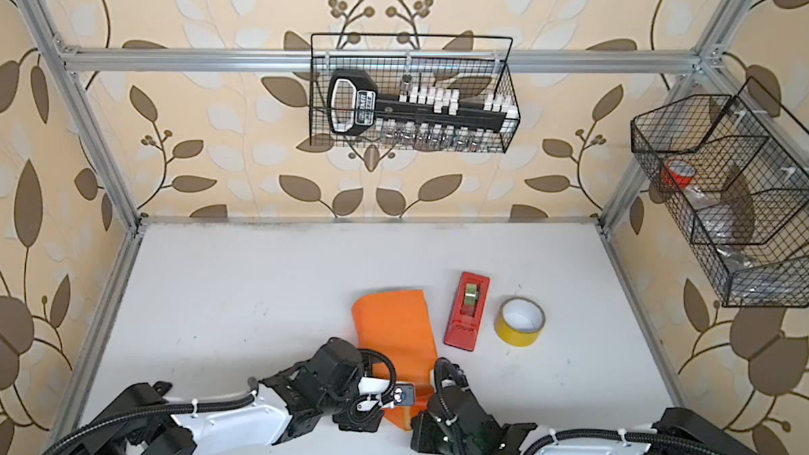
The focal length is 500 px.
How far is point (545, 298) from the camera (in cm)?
107.9
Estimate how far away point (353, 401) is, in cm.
76.6
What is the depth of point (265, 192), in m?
1.201
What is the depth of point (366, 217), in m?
1.260
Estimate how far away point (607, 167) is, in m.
1.136
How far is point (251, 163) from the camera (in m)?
1.135
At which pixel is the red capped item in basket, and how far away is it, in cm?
(676, 171), 89.1 cm
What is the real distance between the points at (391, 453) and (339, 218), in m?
0.600
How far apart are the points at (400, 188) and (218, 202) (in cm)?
44.3
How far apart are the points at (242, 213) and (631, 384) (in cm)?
92.9
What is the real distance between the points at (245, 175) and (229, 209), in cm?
13.0
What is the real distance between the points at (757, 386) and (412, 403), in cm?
59.5
